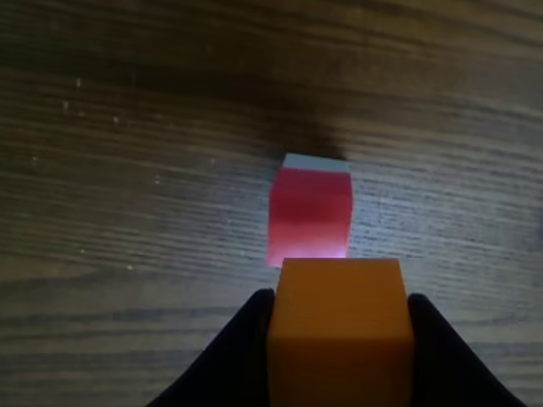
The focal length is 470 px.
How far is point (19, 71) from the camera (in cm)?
18.5
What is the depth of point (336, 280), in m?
0.094
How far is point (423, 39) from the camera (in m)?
0.183
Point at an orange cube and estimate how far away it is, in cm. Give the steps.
Position in the image: (339, 333)
Opposite edges: (268, 333), (411, 333)
Apparent size = 411 - 268 = 143 px
Actual size ~ 2.5 cm
Depth = focal length * actual size / apparent size = 470 * 2.5 / 143 = 8.2 cm
